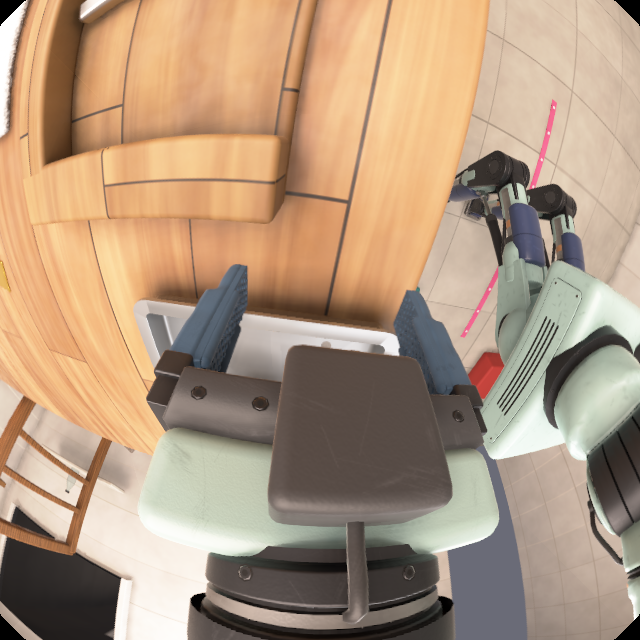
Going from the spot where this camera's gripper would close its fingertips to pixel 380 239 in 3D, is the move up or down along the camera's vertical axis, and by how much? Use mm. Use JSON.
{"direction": "up", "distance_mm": 46}

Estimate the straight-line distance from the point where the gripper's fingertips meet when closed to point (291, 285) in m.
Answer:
0.065

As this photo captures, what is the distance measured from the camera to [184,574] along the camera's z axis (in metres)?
0.804

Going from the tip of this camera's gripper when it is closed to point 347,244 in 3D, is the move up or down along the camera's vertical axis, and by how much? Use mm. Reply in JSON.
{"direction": "up", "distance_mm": 42}

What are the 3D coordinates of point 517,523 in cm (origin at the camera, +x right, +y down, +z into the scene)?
(160.0, 164.9, 122.2)

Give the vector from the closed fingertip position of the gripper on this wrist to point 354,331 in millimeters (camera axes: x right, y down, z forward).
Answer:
(24, 24, 48)

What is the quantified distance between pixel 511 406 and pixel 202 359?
387mm

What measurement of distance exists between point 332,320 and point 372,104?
17.3 cm

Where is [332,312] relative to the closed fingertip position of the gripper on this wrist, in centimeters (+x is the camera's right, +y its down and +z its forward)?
(0.8, 0.8, 7.4)

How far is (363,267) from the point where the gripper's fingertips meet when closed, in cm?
6.1

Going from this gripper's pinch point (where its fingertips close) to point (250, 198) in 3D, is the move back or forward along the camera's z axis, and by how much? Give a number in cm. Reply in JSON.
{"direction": "back", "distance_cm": 3.4}

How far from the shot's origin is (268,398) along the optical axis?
0.069 metres

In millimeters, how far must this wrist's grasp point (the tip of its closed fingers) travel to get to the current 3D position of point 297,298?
69

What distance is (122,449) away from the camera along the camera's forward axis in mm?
1285

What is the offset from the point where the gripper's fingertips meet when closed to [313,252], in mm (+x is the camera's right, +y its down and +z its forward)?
(-8, -37, 39)

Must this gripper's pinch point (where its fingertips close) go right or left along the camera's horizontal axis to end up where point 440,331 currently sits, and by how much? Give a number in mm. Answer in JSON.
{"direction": "right", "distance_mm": 57}

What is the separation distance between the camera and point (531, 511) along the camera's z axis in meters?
1.150

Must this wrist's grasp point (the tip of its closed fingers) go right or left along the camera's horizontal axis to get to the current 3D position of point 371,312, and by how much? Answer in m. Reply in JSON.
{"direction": "right", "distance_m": 0.042}

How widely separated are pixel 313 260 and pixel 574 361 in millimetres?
313

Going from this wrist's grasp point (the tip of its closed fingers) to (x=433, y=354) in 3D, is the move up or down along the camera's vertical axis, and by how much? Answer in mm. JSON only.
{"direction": "down", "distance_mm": 30}
